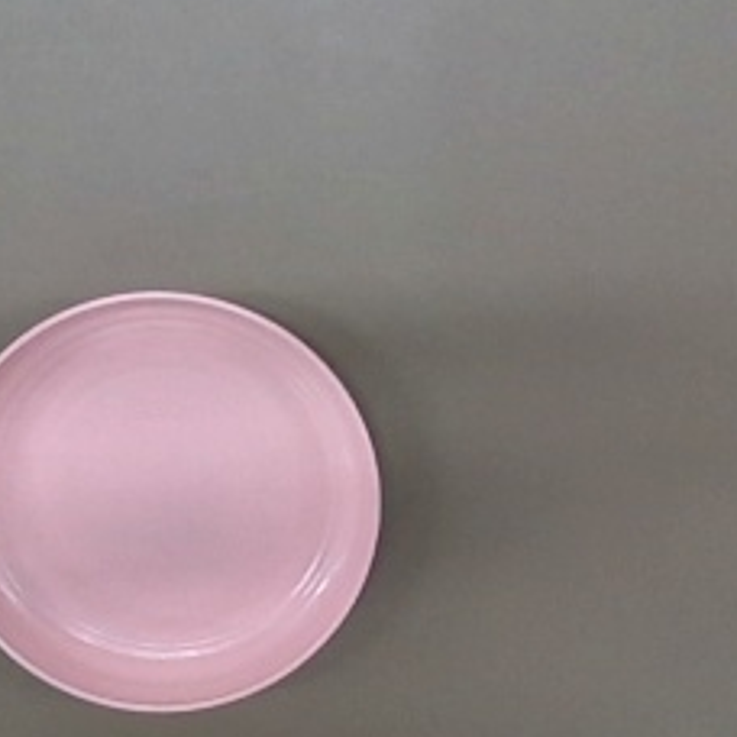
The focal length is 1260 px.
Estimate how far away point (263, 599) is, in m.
0.595
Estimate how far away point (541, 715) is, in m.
0.616
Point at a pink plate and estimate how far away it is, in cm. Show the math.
Position in the image: (160, 499)
Opposite edges: (160, 292), (160, 712)
Apparent size = 712 − 292 = 420 px
Real size ≈ 19.7 cm
Depth = focal length × real size / apparent size = 1260 × 19.7 / 420 = 59.1 cm
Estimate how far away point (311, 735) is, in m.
0.614
